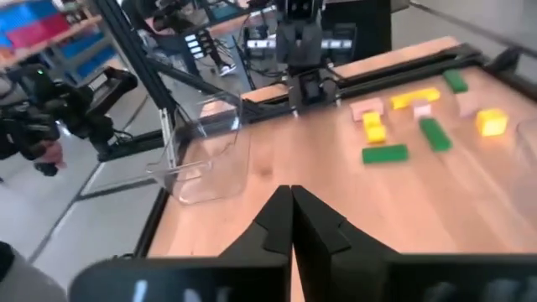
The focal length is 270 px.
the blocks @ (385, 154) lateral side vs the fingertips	Right
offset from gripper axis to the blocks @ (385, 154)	Right 0.19 metres, down 0.12 metres
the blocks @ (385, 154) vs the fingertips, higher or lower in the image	Higher
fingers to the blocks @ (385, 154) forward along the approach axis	0.34 metres
